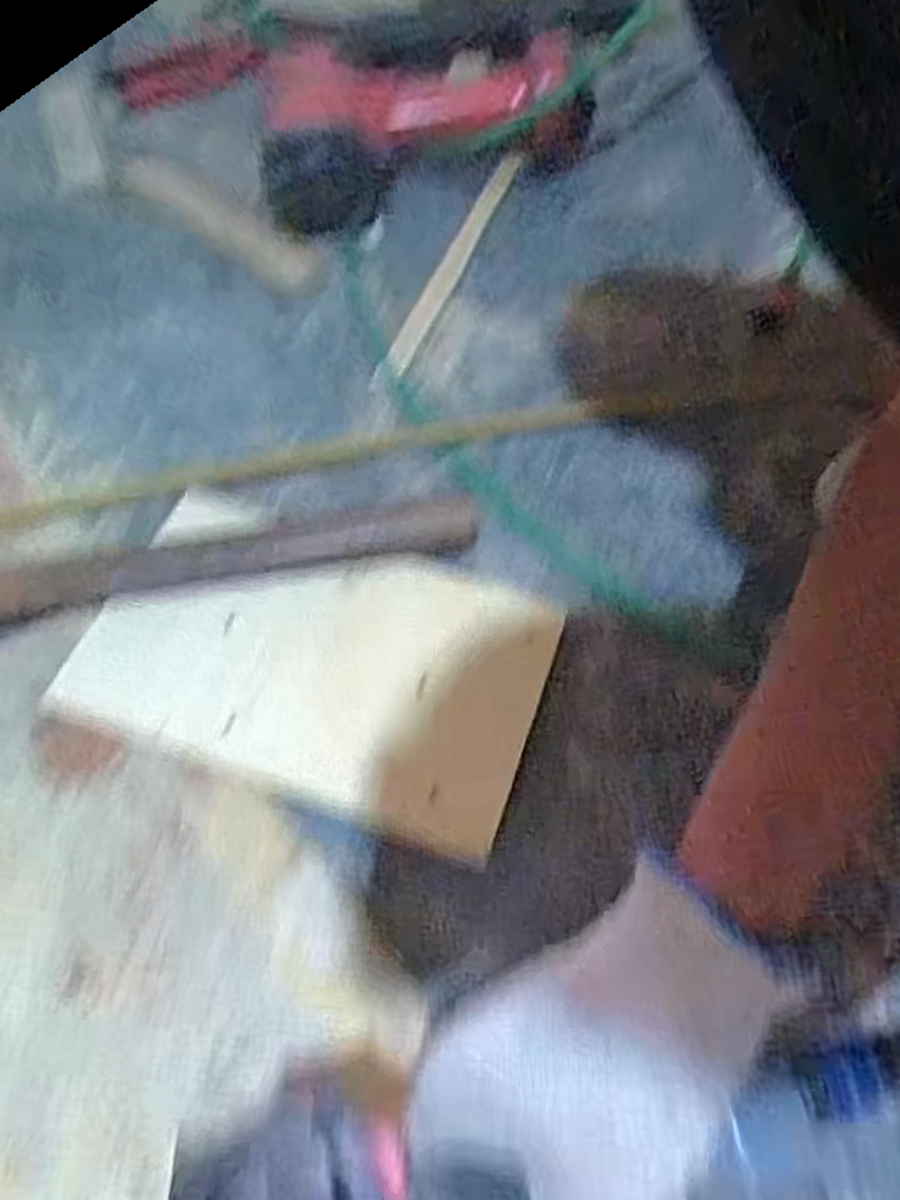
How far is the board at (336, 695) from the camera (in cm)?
49.1
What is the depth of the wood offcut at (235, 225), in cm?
67.8
